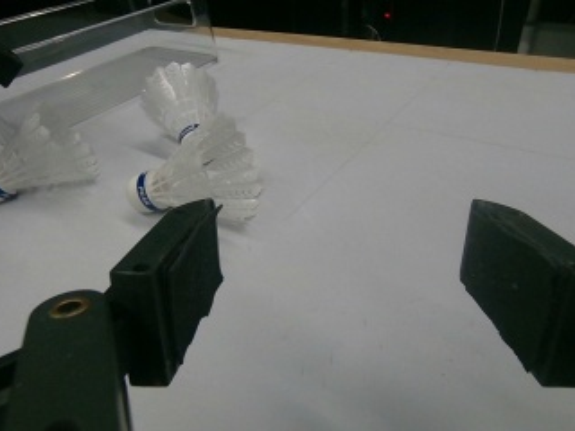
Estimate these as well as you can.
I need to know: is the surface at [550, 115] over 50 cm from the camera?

No.

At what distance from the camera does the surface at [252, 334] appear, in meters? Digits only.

0.173

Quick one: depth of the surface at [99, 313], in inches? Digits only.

2.7

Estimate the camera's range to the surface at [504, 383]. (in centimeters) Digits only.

13.9

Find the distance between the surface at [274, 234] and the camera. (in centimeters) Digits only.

22.3

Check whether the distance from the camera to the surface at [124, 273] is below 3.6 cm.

No.

